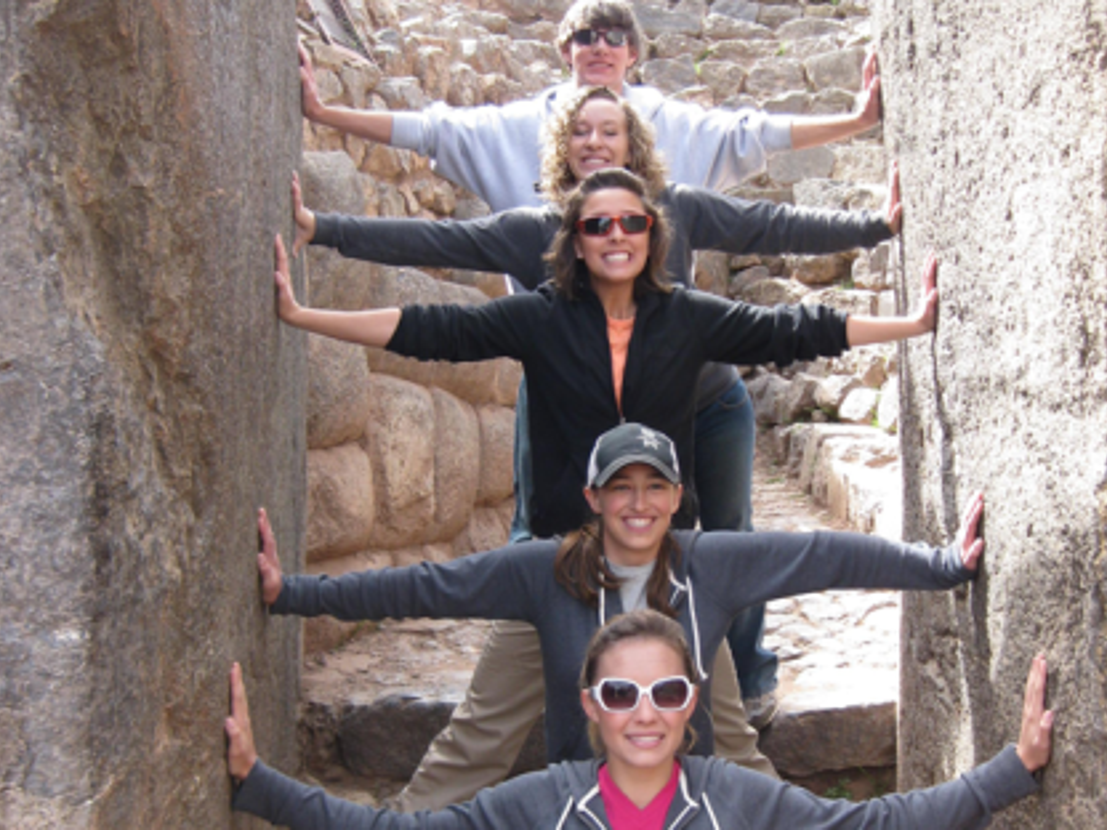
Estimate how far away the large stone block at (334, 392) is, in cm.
370.9
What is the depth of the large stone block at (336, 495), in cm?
375.8
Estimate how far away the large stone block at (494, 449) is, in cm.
472.3
